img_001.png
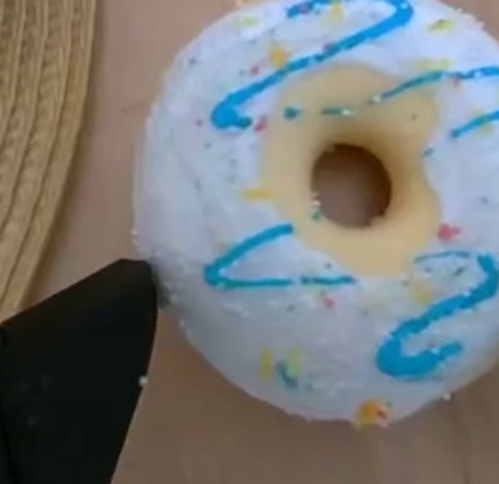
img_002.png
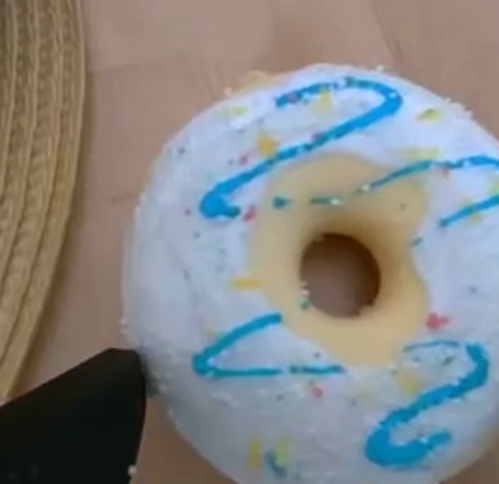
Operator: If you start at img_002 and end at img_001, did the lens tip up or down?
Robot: Down
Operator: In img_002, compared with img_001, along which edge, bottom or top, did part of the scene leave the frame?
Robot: Bottom
